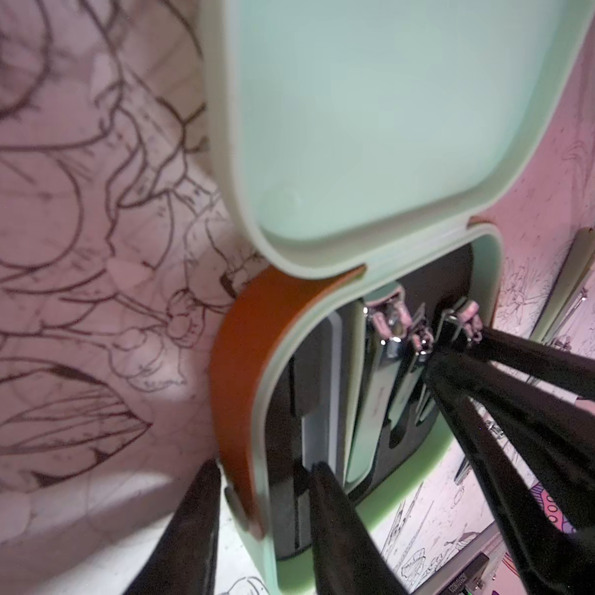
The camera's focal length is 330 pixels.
**Question:** If the end effector should aim straight at the case lid, what in-plane move is needed? Report lengths in meters.
**Answer:** 0.020 to the right, then 0.088 up

